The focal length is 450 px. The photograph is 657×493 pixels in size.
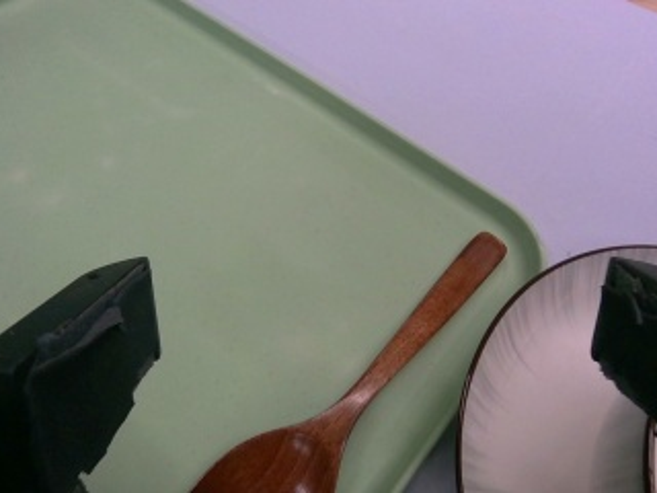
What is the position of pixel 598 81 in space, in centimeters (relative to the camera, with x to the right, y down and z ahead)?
(17.1, -10.5, 27.8)

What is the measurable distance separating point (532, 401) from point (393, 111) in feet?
0.56

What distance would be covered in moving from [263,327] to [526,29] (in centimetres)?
27.3

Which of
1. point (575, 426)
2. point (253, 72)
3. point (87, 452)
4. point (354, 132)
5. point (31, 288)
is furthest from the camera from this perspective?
point (253, 72)

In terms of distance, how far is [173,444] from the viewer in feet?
0.54

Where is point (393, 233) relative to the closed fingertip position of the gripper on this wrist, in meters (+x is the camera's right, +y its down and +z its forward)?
(0.020, -0.013, 0.100)

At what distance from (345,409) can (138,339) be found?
0.337ft

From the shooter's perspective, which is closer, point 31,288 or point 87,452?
point 87,452

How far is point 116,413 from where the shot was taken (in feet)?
0.25

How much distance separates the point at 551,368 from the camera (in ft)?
0.57

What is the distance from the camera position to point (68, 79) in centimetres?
26.5

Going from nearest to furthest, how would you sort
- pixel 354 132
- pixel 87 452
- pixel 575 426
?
pixel 87 452 → pixel 575 426 → pixel 354 132

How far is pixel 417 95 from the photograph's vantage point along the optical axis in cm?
26.8

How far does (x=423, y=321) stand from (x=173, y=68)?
0.21 metres

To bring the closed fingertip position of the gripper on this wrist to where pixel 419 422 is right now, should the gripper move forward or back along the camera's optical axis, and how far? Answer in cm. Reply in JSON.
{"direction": "forward", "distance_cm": 5.4}

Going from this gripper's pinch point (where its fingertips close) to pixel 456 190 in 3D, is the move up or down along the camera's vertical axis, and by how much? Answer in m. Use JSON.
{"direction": "up", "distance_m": 0.035}

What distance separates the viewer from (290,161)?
0.770 ft

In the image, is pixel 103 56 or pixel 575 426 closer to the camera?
pixel 575 426

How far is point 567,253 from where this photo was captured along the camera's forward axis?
0.21 meters

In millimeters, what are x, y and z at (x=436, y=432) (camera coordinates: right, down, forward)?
(38, 66, 158)

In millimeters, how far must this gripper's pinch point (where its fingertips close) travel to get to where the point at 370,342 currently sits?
80

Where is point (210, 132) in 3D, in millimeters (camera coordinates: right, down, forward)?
(-64, -62, 244)

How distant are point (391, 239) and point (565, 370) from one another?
0.09m

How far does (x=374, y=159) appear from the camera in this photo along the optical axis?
0.24m

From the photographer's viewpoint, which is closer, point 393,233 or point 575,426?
point 575,426

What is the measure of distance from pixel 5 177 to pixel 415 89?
0.23 meters

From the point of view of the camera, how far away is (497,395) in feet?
0.52
